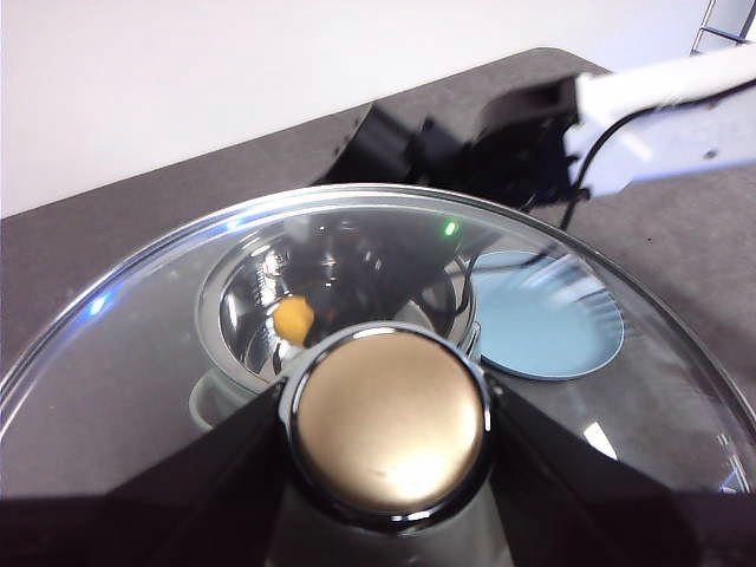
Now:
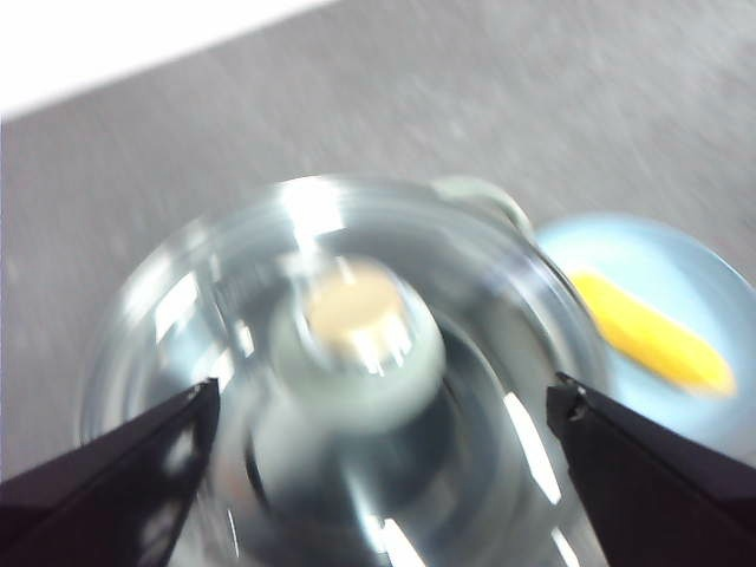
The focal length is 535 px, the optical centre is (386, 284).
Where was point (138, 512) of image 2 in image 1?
on the gripper
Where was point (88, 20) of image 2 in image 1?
[179, 126]
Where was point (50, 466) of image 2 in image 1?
on the gripper
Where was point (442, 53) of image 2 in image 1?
hidden
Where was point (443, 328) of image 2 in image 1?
[395, 293]
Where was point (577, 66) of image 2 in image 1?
hidden
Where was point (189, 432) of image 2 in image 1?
on the gripper
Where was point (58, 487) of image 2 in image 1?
on the gripper
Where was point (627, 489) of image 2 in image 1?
on the gripper
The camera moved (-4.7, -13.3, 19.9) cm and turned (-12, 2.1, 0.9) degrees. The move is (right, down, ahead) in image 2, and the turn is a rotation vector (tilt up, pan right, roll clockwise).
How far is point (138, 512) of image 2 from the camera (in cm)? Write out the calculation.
Same point in image 1: it moves with the camera, so can't triangulate
Depth by eye ≈ 9.4 cm
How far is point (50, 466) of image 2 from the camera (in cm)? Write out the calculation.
Same point in image 1: it moves with the camera, so can't triangulate
Depth by eye ≈ 8.7 cm
